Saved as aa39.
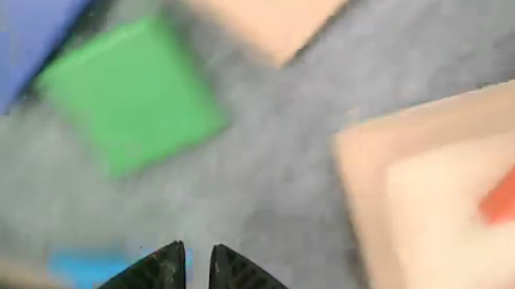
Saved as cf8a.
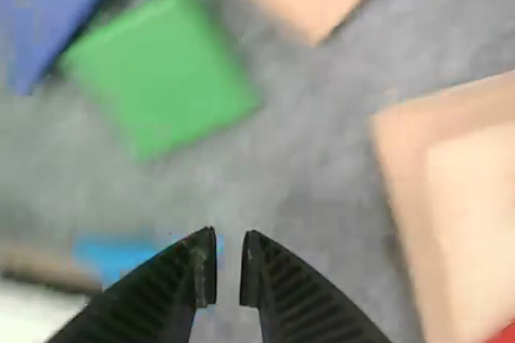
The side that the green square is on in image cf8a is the left.
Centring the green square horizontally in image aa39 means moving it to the right.
